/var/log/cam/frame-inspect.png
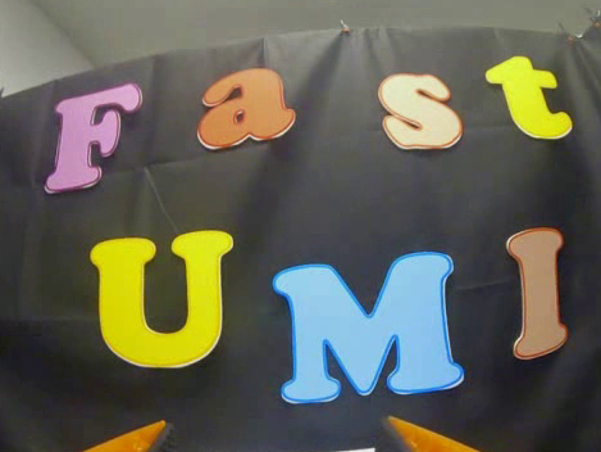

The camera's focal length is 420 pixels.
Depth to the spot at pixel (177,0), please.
205.3 cm

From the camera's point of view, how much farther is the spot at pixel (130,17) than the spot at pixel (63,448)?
144.5 cm

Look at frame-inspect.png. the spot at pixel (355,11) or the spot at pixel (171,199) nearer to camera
The spot at pixel (171,199)

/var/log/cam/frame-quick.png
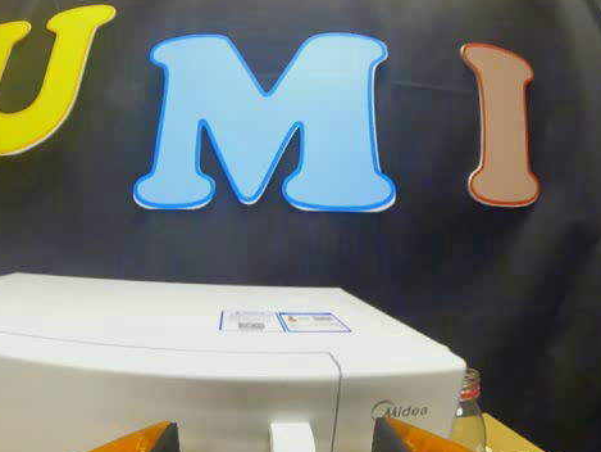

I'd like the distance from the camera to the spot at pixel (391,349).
21.1 cm

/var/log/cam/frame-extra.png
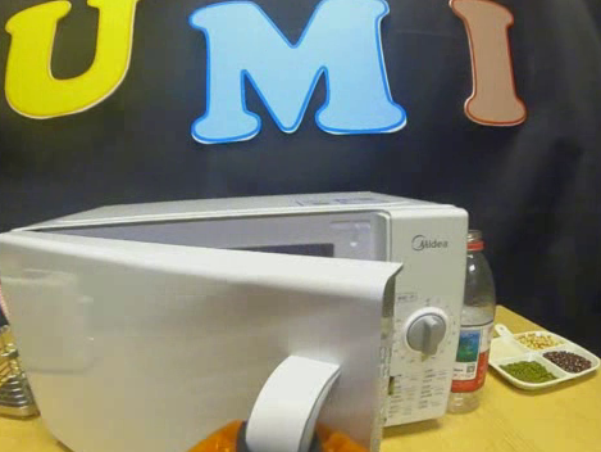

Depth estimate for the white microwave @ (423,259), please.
33.1 cm

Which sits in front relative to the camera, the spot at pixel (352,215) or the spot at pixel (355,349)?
The spot at pixel (355,349)

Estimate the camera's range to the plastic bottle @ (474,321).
37.3 cm

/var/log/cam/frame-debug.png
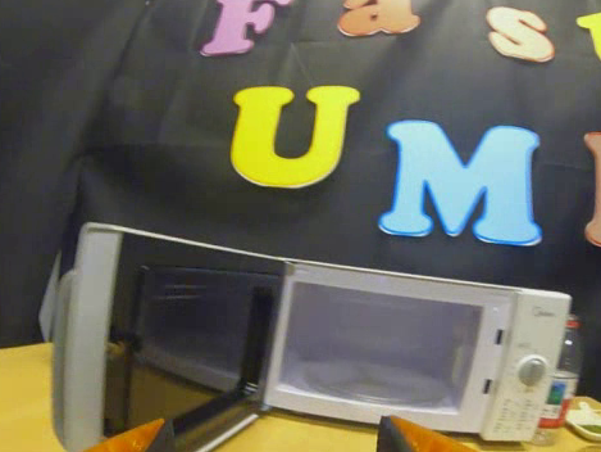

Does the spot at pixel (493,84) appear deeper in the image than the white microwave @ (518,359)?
Yes

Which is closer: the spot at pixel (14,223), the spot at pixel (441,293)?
The spot at pixel (441,293)

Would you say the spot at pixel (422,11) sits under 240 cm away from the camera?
Yes

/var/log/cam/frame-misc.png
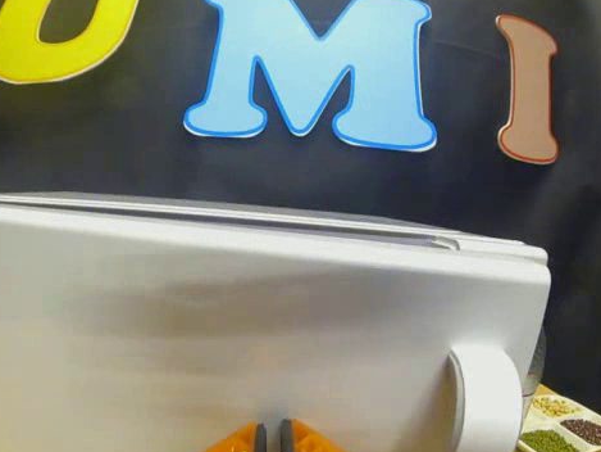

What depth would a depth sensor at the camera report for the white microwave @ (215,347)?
13.4 cm

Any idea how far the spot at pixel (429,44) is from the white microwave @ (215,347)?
61.5 cm

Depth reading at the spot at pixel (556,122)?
61.2 cm

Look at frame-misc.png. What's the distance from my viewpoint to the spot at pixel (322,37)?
55.2 cm

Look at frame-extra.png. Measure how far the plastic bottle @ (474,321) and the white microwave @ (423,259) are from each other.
10.9 cm

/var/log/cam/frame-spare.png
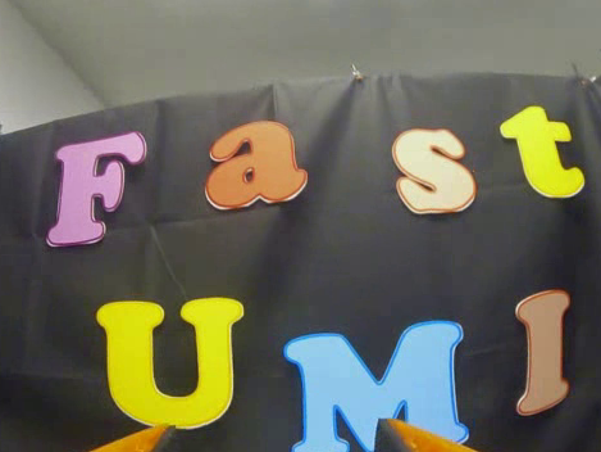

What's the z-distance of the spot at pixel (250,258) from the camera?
83.0 cm

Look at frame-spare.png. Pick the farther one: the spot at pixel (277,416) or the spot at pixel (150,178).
The spot at pixel (150,178)

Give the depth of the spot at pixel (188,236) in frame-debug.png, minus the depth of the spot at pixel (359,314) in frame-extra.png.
85.8 cm

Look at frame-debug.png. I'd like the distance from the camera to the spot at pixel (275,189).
94.8 cm

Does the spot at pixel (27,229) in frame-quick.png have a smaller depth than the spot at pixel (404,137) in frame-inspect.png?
Yes

